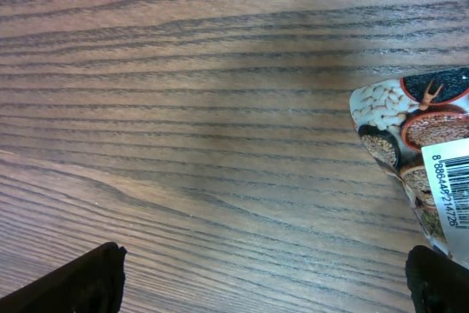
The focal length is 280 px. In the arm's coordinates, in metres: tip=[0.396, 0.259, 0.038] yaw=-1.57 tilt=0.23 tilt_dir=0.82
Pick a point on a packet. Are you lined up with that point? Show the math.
Packet: pixel (453, 125)
Going straight down, the gripper lands at: (288, 203)
Offset right in the picture ≈ 0.057 m
Offset up in the picture ≈ 0.044 m
Picture right, in the arm's axes = (cos(yaw), sin(yaw)) = (cos(-1.57), sin(-1.57)) = (0.001, -1.000)
Picture up, in the arm's axes = (-sin(yaw), cos(yaw)) = (1.000, 0.001)
Move = offset right · picture right + offset up · picture up = 0.057 · (0.001, -1.000) + 0.044 · (1.000, 0.001) = (0.044, -0.057) m
Goal = tip + move = (0.396, 0.259) + (0.044, -0.057) = (0.440, 0.202) m
Length of the move = √(0.044² + (-0.057)²) = 0.072 m
Lined up (within 0.02 m)? 0.072 ≥ 0.02, so no
